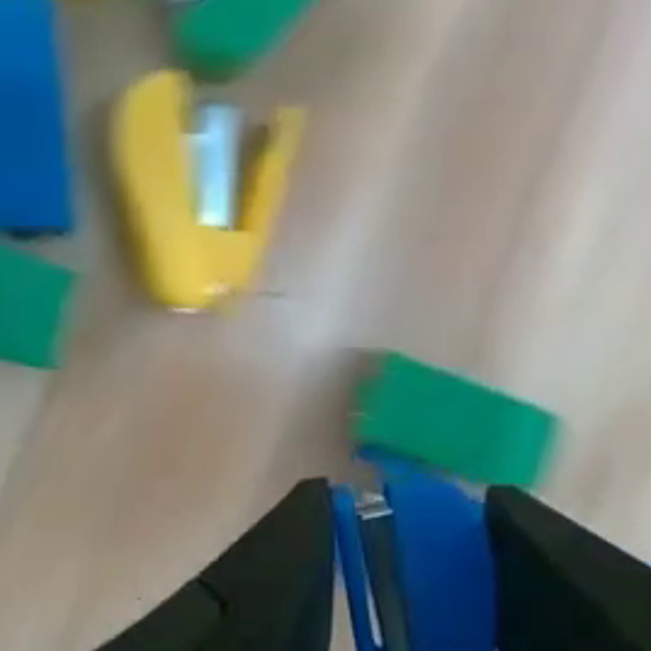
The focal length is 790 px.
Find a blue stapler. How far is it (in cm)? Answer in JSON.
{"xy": [426, 644], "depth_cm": 9.4}
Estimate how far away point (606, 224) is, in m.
0.18
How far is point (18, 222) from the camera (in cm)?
12.4
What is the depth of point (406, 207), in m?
0.16
